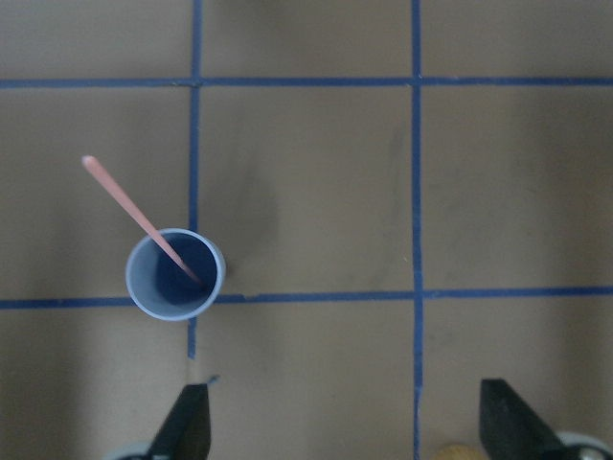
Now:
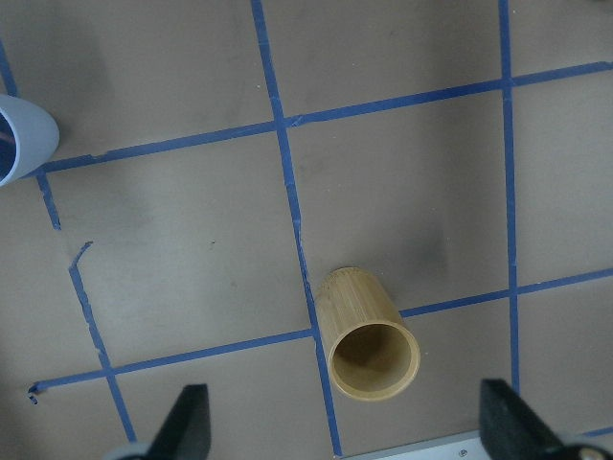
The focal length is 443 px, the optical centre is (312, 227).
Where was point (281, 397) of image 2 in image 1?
out of view
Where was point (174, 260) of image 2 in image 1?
[292, 407]
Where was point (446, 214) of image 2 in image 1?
[563, 406]
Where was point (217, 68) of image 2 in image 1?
[373, 238]
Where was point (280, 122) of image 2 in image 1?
[418, 293]
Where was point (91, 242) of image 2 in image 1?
[218, 376]
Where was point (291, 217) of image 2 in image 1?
[413, 383]
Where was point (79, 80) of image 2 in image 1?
[252, 230]
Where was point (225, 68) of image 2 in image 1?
[379, 239]
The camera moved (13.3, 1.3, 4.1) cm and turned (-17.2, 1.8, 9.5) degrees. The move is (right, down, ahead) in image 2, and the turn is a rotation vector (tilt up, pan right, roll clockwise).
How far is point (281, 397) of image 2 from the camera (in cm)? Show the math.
In image 1: out of view, so can't triangulate
Depth ~ 54.4 cm
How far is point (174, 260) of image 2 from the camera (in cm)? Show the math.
In image 1: (292, 407)
Lens distortion: small
Without the rotation = (292, 407) rotated by (17.2, -1.8, -9.5) degrees = (297, 268)
Parallax in x = 297 - 174 = 123 px
Pixels from centre = 297 - 312 = -15 px
Depth = (focal length * move right - pixels from centre * move ahead) / parallax = (443 * 13.3 - (-15) * 4.1) / 123 = (5891.9 - (-61.5)) / 123 = 5953.4 / 123 = 48.4 cm
